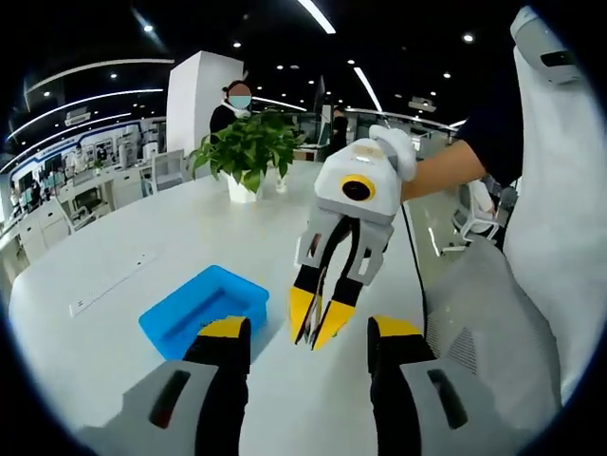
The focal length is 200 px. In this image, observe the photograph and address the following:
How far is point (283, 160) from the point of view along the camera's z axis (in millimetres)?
641

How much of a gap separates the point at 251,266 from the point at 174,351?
23.4 cm

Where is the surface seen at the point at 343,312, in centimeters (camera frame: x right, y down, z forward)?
(3.0, 6.8, 15.4)

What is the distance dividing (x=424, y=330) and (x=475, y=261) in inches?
5.62

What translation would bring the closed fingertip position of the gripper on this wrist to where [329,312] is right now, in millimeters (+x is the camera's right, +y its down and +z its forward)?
(15, 9, 39)

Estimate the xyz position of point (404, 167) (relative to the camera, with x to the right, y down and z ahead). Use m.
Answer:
(0.082, -0.053, 0.150)

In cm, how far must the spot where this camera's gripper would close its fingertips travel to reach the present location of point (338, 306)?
4.6

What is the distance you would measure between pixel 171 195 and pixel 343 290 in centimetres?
99.9

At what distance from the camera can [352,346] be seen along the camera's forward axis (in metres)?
0.244

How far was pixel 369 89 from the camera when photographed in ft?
13.192

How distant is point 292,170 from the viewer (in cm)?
136.3

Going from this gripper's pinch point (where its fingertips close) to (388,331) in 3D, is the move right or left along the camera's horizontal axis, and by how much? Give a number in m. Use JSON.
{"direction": "right", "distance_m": 0.036}

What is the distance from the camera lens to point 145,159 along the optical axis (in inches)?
91.62

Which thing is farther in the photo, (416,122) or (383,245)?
(416,122)

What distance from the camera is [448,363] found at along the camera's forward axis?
48mm

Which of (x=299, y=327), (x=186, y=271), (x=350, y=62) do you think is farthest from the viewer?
(x=350, y=62)

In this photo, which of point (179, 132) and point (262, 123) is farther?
point (179, 132)

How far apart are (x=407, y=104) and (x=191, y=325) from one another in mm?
6349

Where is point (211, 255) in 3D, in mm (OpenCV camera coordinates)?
(-221, 58, 420)

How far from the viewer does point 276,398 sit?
0.170 m

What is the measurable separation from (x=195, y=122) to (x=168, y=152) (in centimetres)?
83.6

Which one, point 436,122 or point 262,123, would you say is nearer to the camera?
point 262,123

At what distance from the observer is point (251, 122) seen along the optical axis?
0.614 m

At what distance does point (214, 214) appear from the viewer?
625 mm

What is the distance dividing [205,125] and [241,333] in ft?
10.907

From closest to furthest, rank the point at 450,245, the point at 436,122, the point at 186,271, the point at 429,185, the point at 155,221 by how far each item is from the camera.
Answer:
the point at 429,185 → the point at 186,271 → the point at 155,221 → the point at 450,245 → the point at 436,122

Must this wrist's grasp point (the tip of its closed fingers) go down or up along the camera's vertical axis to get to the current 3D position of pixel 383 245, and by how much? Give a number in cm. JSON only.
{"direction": "up", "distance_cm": 4.4}
